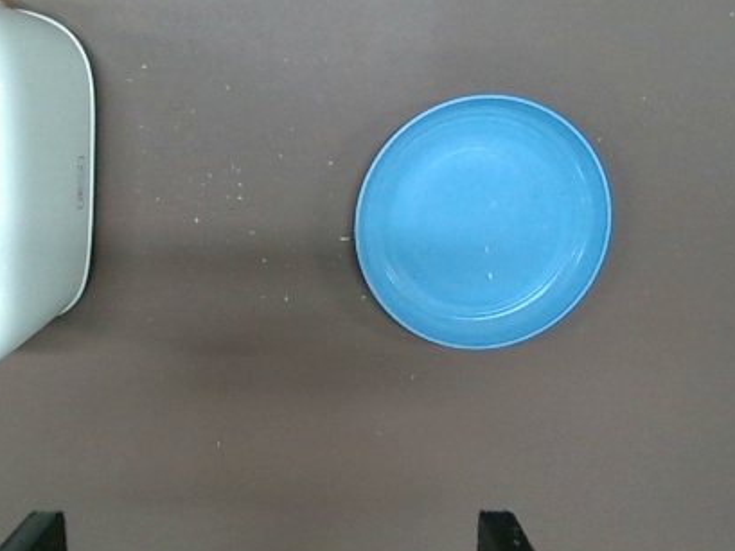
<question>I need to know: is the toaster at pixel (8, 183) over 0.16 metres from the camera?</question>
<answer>Yes.</answer>
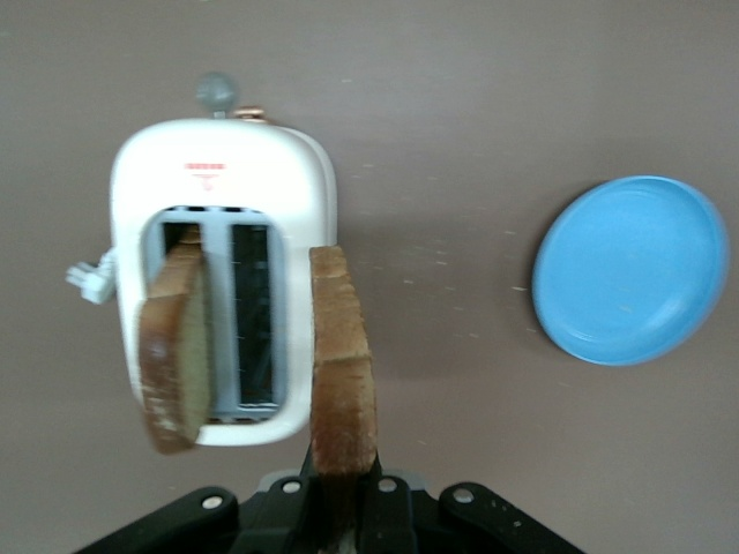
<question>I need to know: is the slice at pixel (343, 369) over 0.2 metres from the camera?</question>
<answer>No.</answer>
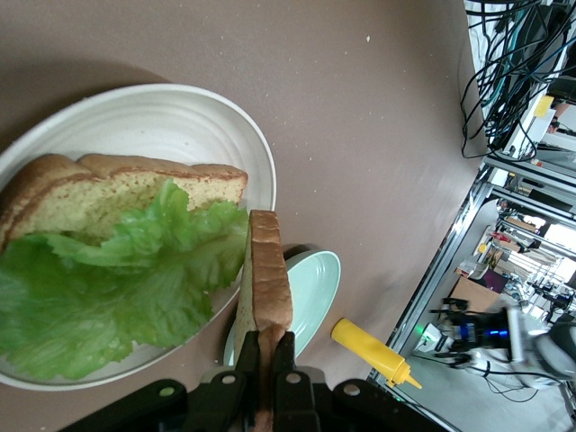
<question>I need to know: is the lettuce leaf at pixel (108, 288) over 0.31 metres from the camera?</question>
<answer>No.</answer>
